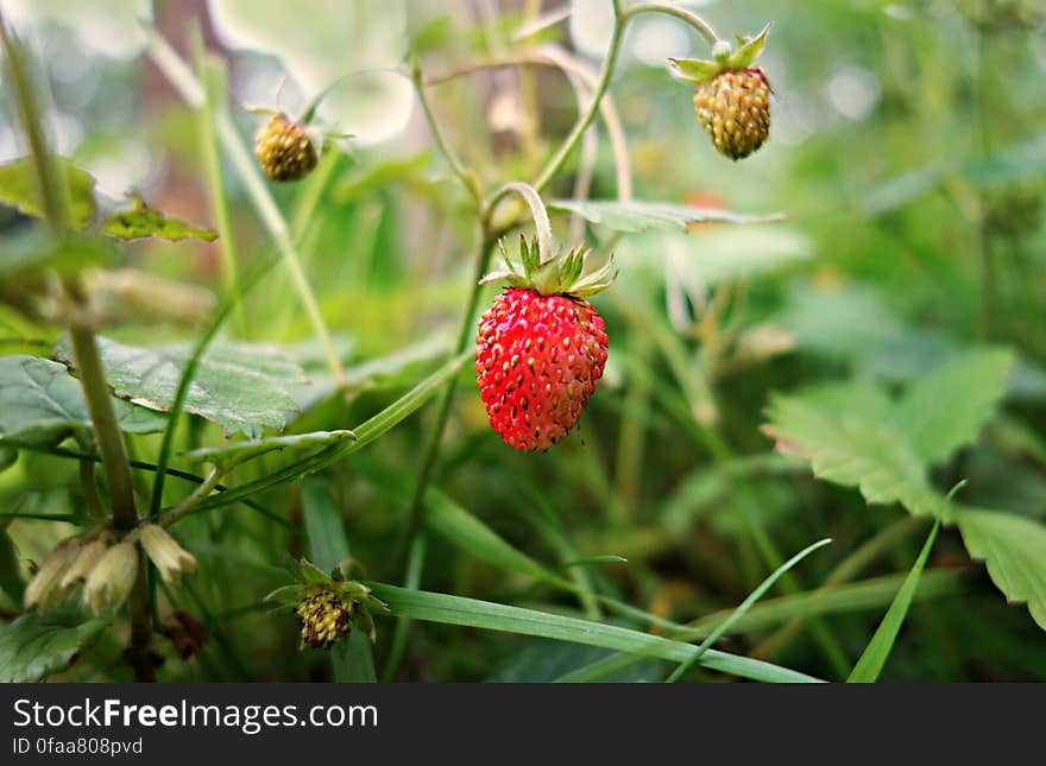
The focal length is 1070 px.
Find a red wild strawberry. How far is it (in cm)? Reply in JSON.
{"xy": [540, 348], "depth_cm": 9.3}
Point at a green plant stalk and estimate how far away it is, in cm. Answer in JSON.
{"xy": [252, 187], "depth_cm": 14.9}
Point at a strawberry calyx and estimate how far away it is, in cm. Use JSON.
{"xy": [554, 271], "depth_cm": 9.6}
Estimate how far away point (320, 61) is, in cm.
17.4
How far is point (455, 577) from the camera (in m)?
0.152
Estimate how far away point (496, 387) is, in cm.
9.6
